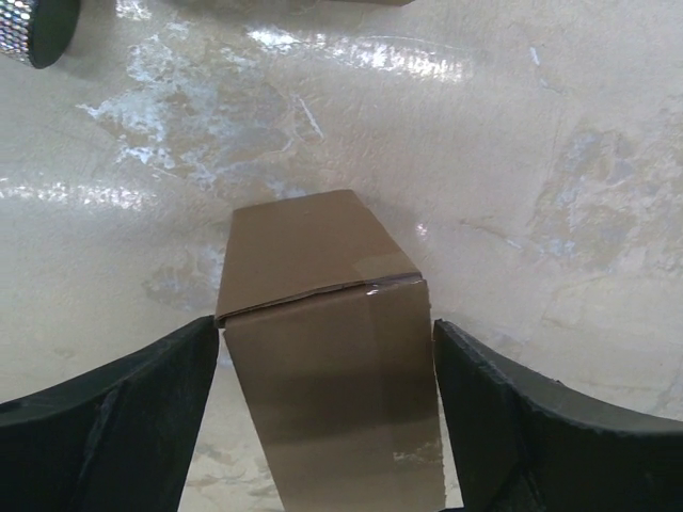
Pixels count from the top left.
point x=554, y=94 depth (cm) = 21.2
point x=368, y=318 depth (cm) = 12.1
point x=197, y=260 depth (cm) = 21.1
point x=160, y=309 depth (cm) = 21.8
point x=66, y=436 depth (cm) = 6.5
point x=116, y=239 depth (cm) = 20.0
